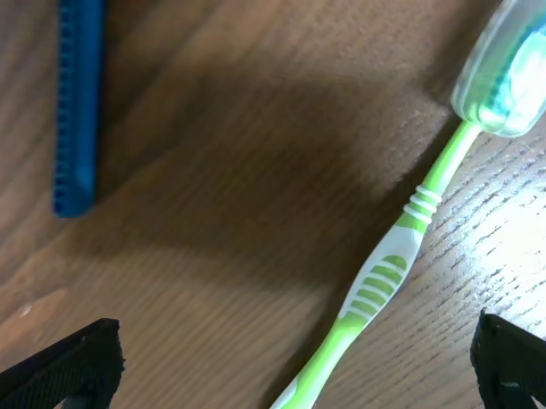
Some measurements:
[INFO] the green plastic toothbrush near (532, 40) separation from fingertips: 9 cm.
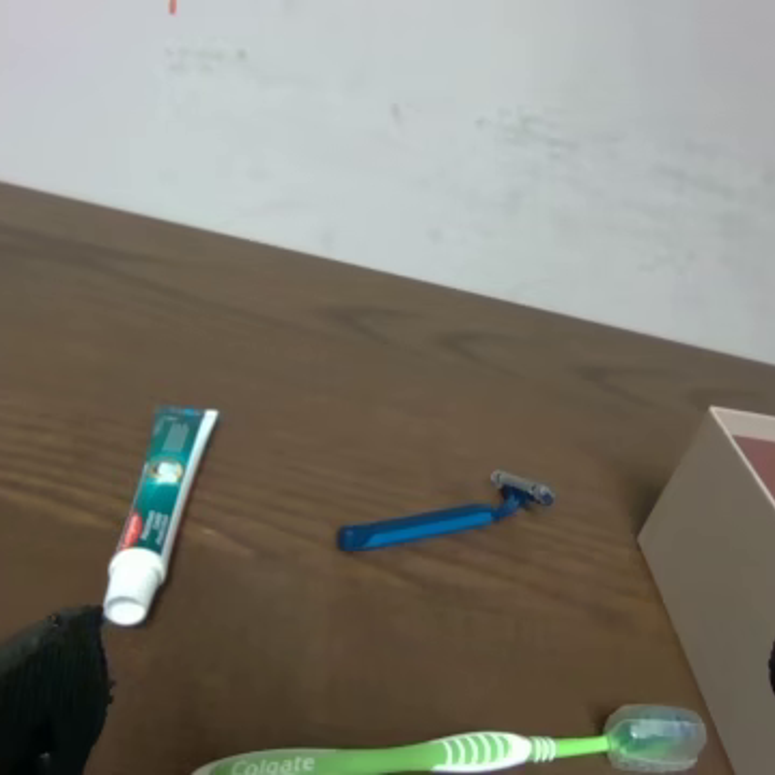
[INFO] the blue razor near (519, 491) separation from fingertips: 30 cm.
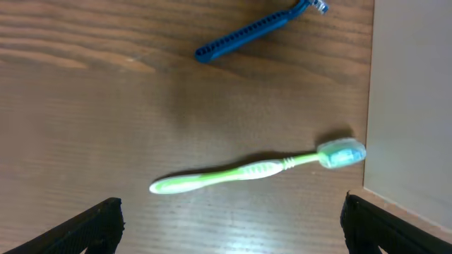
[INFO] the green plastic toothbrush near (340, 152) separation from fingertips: 13 cm.
